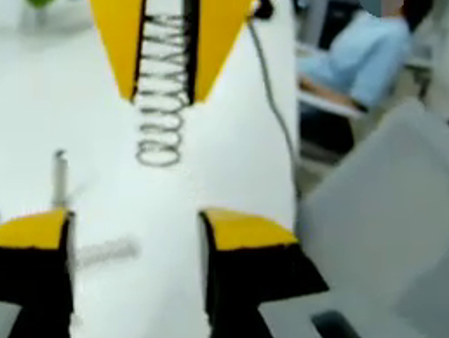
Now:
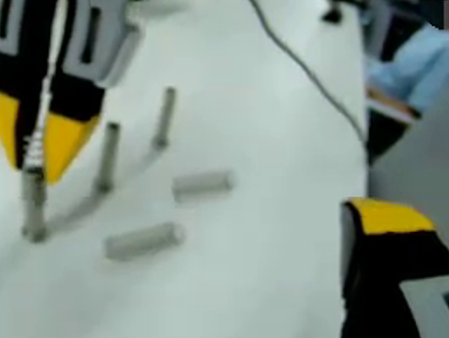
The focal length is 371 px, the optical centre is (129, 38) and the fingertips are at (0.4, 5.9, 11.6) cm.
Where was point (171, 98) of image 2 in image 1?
[62, 163]
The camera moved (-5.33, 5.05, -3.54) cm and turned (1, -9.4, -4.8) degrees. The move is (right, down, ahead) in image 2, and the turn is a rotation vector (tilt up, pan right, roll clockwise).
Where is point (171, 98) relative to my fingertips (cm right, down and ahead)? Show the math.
Same point in image 1: (62, 163)
Lens distortion: too large to triangulate
Depth by eye ≈ 32.6 cm
Right of the camera = (x − centre x) × depth ÷ focal length = (171 − 129) × 32.6 ÷ 371 = 3.7 cm
Down from the camera = (y − centre y) × depth ÷ focal length = (98 − 38) × 32.6 ÷ 371 = 5.3 cm
From the fingertips = (right, down, depth) − fingertips = (3.7, 5.3, 32.6) − (0.4, 5.9, 11.6) = (3.3, -0.6, 21.0) cm
Between the fingers? no
